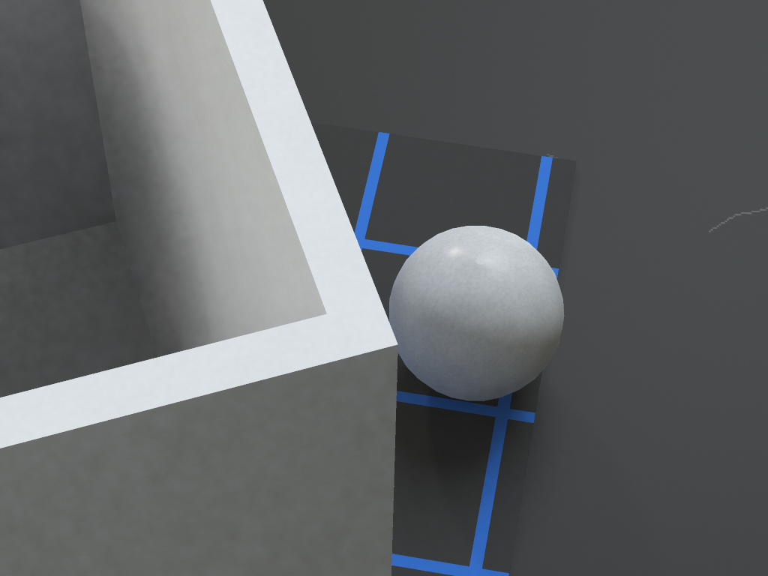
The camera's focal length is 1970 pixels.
excess range of the spot at pixel <677, 148> relative to the spot at pixel <160, 275> ... 11.0 centimetres
the ball at <476, 313> to the spot at pixel <160, 275> dist ... 7.3 centimetres
deeper of the spot at pixel <149, 139> and the spot at pixel <521, 312> ... The spot at pixel <521, 312>
viewer distance to the ball at <476, 313> ... 42.8 centimetres
range to the spot at pixel <385, 149> ... 50.1 centimetres
